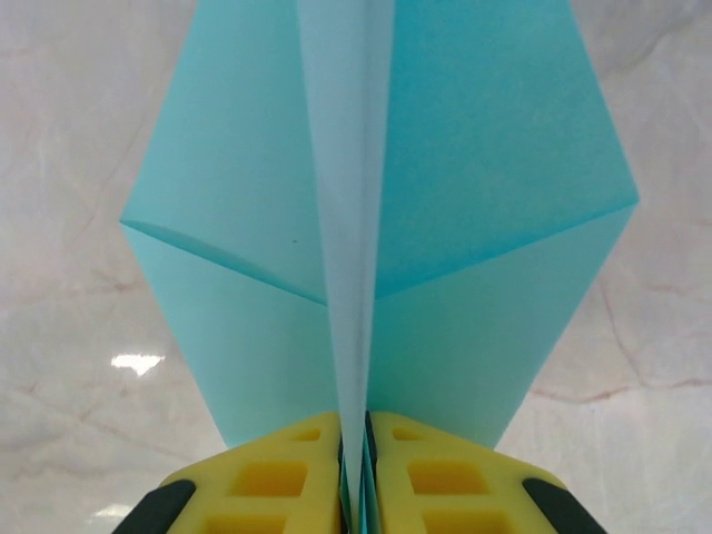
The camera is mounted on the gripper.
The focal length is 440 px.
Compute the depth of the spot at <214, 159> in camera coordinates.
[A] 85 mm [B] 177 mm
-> A
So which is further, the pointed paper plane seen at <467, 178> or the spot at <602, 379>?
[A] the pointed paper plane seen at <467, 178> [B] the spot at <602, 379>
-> B
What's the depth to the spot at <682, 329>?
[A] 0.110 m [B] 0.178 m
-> A
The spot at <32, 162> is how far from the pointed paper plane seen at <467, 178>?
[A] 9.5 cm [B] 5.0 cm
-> A
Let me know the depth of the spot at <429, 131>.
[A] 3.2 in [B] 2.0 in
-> A
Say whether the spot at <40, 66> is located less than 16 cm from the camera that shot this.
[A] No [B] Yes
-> B
